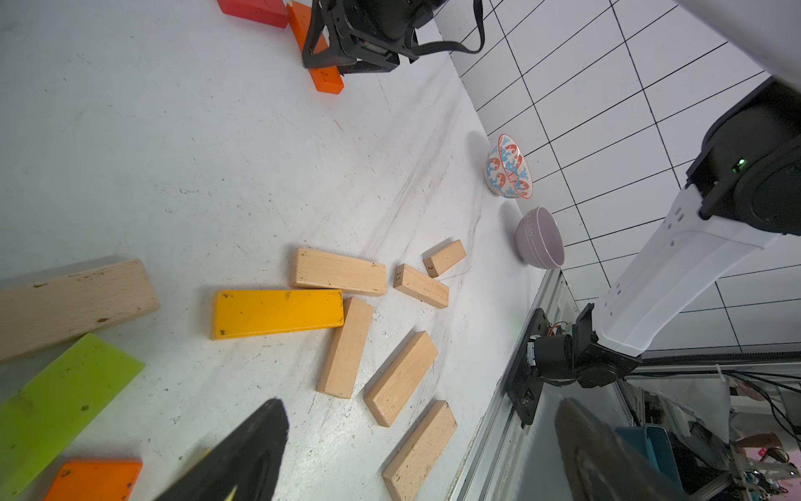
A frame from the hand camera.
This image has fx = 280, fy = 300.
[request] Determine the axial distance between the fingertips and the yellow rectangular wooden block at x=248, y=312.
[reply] 9.1 cm
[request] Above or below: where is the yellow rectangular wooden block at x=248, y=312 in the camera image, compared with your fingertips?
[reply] above
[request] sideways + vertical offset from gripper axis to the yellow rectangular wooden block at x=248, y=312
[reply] left 11.3 cm and down 3.3 cm
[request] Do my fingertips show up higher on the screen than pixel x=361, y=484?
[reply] yes
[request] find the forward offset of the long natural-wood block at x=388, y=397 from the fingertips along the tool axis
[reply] 10.6 cm
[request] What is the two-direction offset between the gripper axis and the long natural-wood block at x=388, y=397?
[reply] left 2.3 cm and down 13.3 cm
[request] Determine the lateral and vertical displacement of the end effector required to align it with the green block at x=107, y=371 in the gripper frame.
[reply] left 15.4 cm and down 2.6 cm
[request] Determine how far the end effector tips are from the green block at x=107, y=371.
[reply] 16.1 cm
